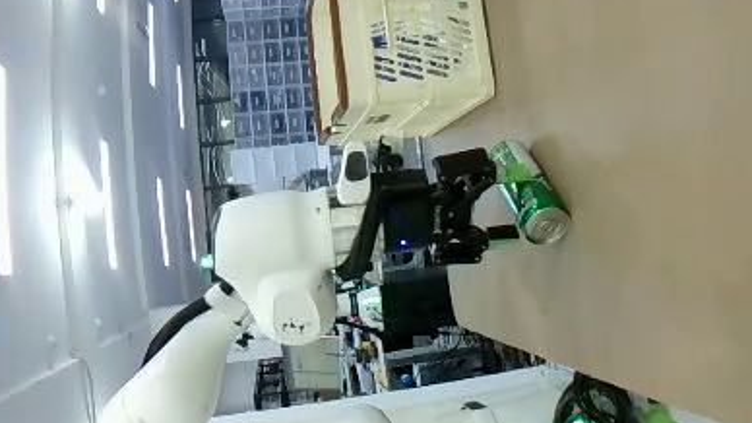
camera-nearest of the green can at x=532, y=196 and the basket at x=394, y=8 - The green can.
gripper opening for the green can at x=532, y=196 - 5.0 centimeters.
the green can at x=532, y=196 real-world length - 12.4 centimeters.
